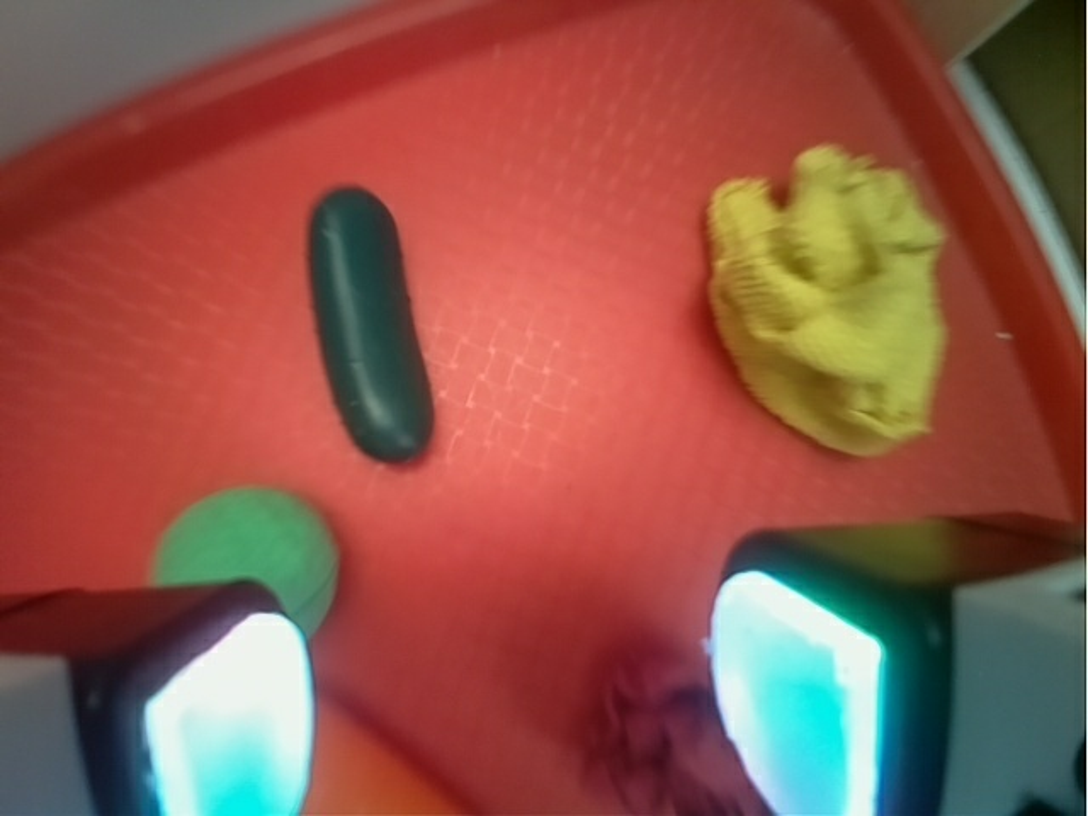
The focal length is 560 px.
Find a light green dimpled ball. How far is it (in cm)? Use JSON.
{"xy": [259, 534], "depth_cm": 12.0}
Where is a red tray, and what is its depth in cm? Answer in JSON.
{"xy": [546, 145], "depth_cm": 16.2}
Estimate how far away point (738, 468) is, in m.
0.16
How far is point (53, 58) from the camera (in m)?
0.14
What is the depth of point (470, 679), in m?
0.14
